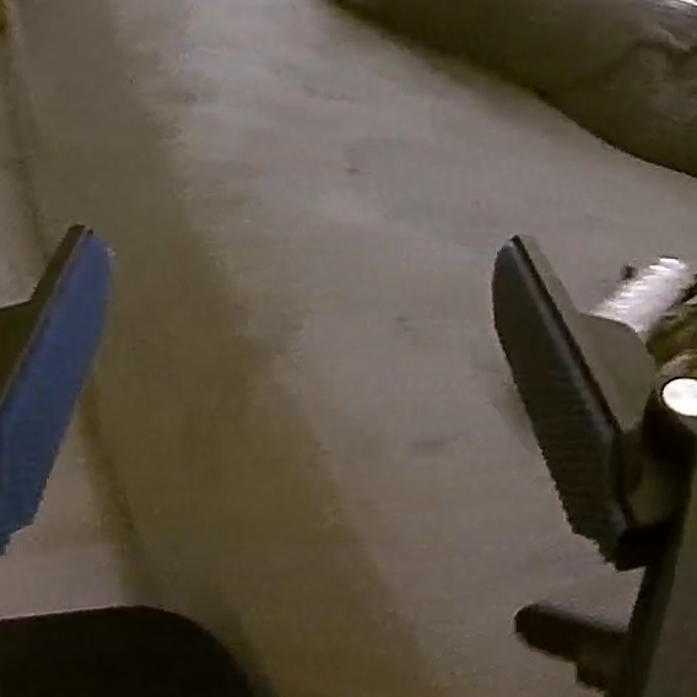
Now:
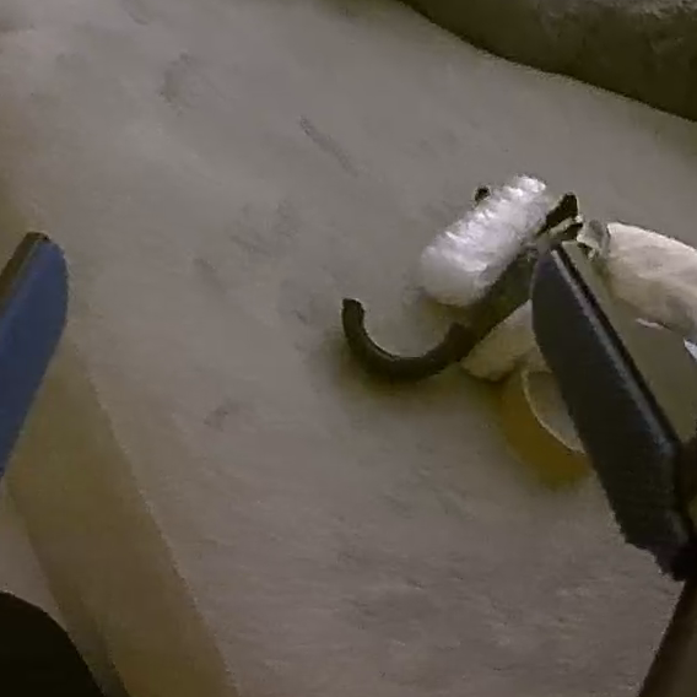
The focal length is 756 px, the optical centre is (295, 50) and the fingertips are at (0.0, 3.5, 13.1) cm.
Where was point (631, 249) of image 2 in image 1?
out of view
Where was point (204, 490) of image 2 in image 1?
[408, 504]
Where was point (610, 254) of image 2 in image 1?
out of view
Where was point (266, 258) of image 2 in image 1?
[454, 315]
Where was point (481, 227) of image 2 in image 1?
[637, 296]
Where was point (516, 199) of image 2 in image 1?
[662, 275]
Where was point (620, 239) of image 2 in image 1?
out of view
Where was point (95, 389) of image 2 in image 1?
[307, 422]
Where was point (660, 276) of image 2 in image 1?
out of view
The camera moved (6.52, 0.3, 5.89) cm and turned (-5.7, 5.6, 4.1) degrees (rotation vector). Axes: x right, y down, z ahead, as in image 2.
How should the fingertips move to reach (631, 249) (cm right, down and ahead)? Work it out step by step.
Match in image 1: out of view, so can't triangulate
Depth: about 28.4 cm
Right of the camera: about 14.0 cm
Down from the camera: about 8.3 cm
From the fingertips = (right, down, depth) - fingertips = (14.0, 8.3, 28.4) - (0.0, 3.5, 13.1) = (14.0, 4.8, 15.3) cm
Is that point where the fingertips would close? no
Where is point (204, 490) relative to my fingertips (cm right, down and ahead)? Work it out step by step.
Match in image 1: (408, 504)
Lens distortion: too large to triangulate
Depth: about 23.6 cm
Right of the camera: about -3.3 cm
Down from the camera: about 15.7 cm
From the fingertips = (right, down, depth) - fingertips = (-3.3, 15.7, 23.6) - (0.0, 3.5, 13.1) = (-3.3, 12.2, 10.5) cm
Is that point where the fingertips would close? no
